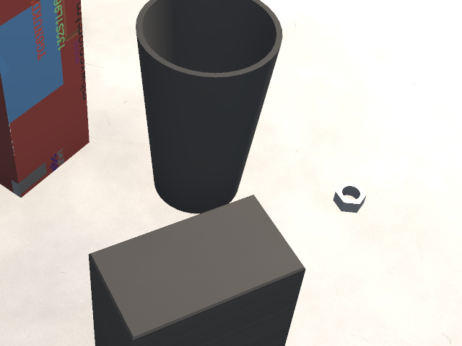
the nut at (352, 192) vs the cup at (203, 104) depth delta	9cm
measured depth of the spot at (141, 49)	39cm
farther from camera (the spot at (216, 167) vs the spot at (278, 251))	The spot at (216, 167)
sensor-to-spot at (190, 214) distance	47cm
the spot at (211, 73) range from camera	38cm
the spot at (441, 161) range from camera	51cm
